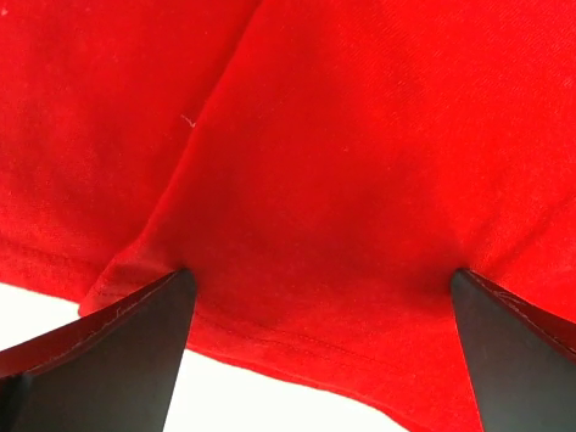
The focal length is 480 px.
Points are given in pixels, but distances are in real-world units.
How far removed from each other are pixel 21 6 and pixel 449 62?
9.7 cm

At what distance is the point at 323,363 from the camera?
16.5 centimetres

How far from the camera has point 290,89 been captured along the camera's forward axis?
0.379 feet

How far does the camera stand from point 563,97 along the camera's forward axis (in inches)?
4.41

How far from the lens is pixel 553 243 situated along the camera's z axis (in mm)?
129

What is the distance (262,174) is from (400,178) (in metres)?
0.036

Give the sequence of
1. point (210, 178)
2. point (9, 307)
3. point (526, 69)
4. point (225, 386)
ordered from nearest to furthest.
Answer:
point (526, 69)
point (210, 178)
point (9, 307)
point (225, 386)

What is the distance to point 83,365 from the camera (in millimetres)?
87

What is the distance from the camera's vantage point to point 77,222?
0.457ft

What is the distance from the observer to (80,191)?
13.5cm

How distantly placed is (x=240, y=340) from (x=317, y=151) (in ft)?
0.237

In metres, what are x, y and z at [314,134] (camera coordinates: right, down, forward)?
(0.007, -0.020, 0.121)

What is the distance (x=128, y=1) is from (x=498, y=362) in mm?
118

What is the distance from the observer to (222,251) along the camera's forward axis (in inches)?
5.56

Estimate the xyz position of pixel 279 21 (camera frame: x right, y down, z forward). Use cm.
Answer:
(-0.2, -4.4, 10.8)

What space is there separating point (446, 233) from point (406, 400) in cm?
7.4

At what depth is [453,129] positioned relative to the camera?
4.61 inches

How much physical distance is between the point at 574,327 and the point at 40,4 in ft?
0.442

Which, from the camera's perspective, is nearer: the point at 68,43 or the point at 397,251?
the point at 68,43

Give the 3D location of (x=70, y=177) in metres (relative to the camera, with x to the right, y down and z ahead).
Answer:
(-0.058, -0.010, 0.133)

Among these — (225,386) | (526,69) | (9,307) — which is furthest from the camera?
(225,386)

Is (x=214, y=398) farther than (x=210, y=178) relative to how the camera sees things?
Yes

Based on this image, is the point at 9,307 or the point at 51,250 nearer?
the point at 51,250
